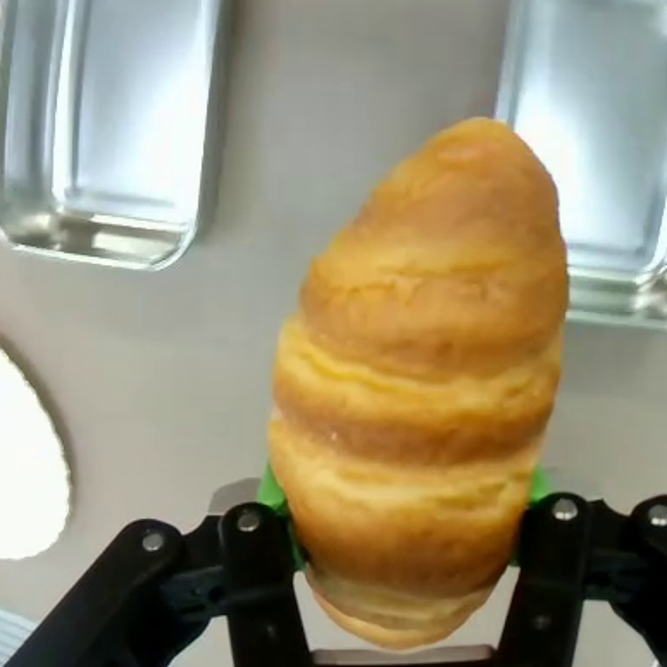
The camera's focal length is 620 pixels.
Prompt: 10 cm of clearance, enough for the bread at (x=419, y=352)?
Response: Yes.

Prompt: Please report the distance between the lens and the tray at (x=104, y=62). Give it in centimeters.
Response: 32.8

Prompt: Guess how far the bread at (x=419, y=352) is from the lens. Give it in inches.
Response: 4.0

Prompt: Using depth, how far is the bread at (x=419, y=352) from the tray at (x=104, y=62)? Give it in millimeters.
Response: 310

